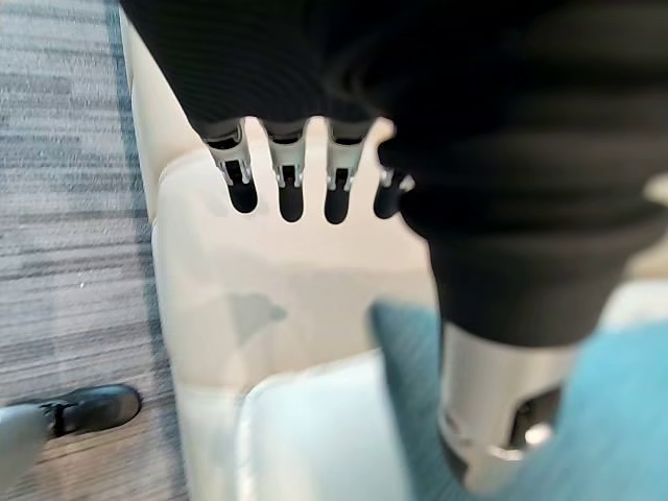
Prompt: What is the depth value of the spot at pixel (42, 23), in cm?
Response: Maybe 52.0 cm.

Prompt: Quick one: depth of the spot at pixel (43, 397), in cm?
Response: Its depth is about 47.7 cm.

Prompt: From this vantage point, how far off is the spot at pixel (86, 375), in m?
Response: It's about 0.501 m away.

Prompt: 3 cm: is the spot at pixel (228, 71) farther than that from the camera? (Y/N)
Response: Y

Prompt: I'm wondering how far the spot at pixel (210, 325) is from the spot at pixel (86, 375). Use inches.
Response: 16.0 in

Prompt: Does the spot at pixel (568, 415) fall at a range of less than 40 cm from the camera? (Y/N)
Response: Y

